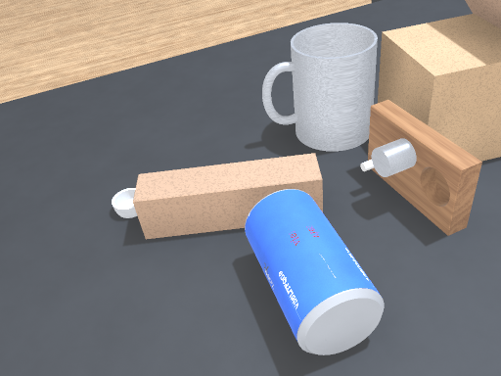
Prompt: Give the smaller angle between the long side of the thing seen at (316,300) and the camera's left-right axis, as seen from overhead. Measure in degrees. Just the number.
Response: 71

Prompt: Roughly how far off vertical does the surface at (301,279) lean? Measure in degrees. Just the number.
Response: 57

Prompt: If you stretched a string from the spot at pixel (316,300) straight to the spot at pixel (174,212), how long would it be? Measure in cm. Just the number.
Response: 18.0

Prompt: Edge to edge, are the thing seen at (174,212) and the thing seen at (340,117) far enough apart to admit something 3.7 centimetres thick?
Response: yes

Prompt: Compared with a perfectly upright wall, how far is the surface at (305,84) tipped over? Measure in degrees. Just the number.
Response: 0

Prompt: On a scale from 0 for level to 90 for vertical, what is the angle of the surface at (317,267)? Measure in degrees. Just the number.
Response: 9

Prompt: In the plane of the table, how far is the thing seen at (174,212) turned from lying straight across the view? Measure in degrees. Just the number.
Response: 3

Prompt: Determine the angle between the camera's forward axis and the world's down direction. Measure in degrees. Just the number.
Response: 51

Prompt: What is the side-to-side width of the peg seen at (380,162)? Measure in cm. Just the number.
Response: 2.8

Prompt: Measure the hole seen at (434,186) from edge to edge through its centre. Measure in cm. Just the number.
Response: 3.7

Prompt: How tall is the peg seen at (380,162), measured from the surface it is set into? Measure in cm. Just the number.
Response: 2.8

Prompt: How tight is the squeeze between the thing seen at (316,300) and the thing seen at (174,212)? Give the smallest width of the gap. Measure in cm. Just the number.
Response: 1.7

